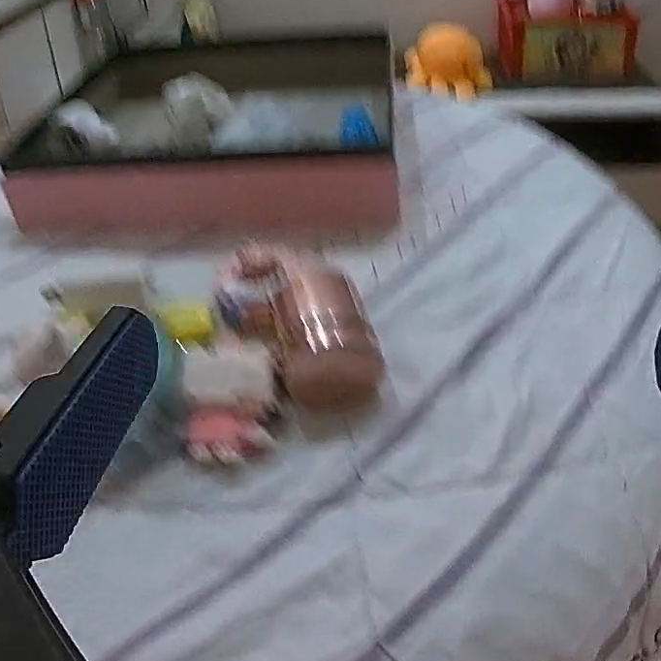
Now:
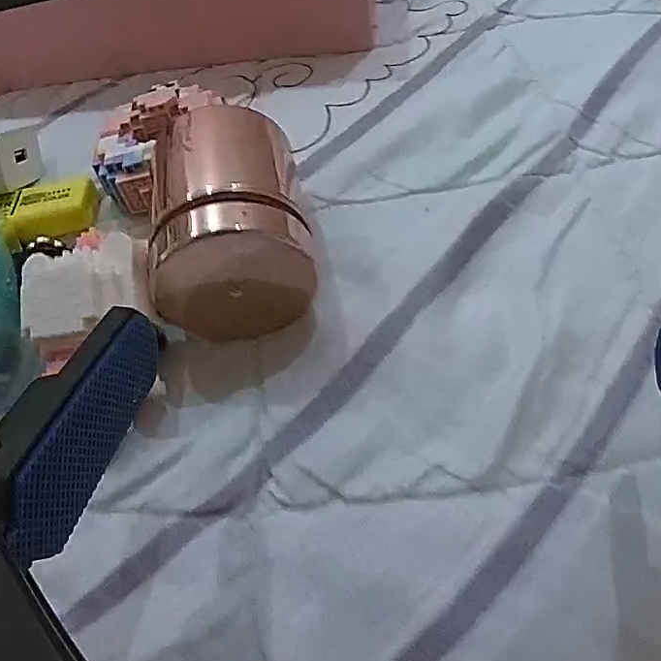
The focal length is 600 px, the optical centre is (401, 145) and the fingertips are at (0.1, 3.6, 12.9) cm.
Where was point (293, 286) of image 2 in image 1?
[371, 375]
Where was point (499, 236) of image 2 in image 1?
[490, 347]
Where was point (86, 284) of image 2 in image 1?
[242, 370]
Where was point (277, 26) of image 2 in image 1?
[331, 206]
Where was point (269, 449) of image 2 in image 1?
[360, 467]
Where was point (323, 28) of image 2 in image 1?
[366, 209]
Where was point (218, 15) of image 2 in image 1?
[291, 195]
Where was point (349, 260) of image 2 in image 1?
[397, 362]
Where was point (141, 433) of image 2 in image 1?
[273, 463]
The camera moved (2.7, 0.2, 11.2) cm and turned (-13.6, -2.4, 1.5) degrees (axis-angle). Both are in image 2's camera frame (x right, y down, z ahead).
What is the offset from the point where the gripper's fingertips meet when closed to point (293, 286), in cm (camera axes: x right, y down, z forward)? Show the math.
In image 1: (371, 375)
Lens distortion: small
Without the rotation = (371, 375) rotated by (13.6, 2.4, -1.5) degrees = (401, 223)
Shift in x = 401 - 293 = 108 px
Pixels from centre = 401 - 401 = 0 px
Depth = (focal length * move right - pixels from centre * move ahead) / shift = (600 * 2.7 - 0 * 11.2) / 108 = (1620 - 0) / 108 = 1620 / 108 = 15.0 cm
Right of the camera = (x - centre x) * depth / focal length = (293 - 401) * 15.0 / 600 = -2.7 cm
Down from the camera = (y - centre y) * depth / focal length = (286 - 145) * 15.0 / 600 = 3.5 cm
Offset = (right, down, depth) - fingertips = (-2.7, 3.5, 15.0) - (0.1, 3.6, 12.9) = (-2.8, -0.1, 2.1) cm
Would the fingertips close on that exact spot? no
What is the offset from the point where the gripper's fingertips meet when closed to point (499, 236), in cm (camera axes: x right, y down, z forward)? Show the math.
In image 1: (490, 347)
Lens distortion: too large to triangulate
Depth by eye ~ 17.1 cm
Right of the camera = (x - centre x) * depth / focal length = (499 - 401) * 17.1 / 600 = 2.8 cm
Down from the camera = (y - centre y) * depth / focal length = (236 - 145) * 17.1 / 600 = 2.6 cm
Offset = (right, down, depth) - fingertips = (2.8, 2.6, 17.1) - (0.1, 3.6, 12.9) = (2.7, -1.0, 4.2) cm
Would the fingertips close on that exact spot? no
